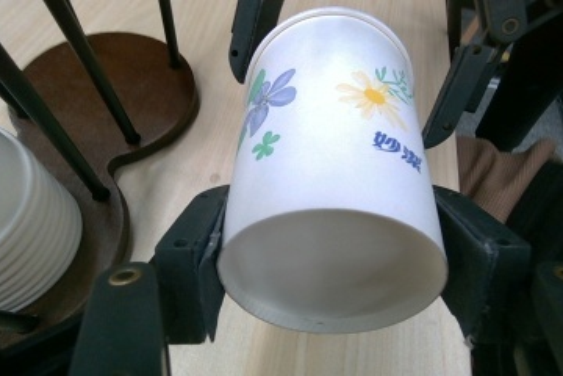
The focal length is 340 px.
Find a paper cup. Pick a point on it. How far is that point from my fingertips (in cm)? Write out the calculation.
Where the fingertips would meet: pixel (323, 210), depth ≈ 11.4 cm
Paper cup: pixel (332, 262), depth ≈ 6.8 cm
Ahead = object depth - fingertip depth = 6.8 - 11.4 = -4.6 cm
Right of the fingertips ≈ -0.2 cm
Down from the fingertips ≈ 0.7 cm
Total distance = √(ahead² + right² + down²) = √((-4.6)² + (-0.2)² + 0.7²) = 4.7 cm
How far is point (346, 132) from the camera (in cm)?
6.8
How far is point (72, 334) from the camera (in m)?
0.060
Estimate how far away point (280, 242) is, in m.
0.065
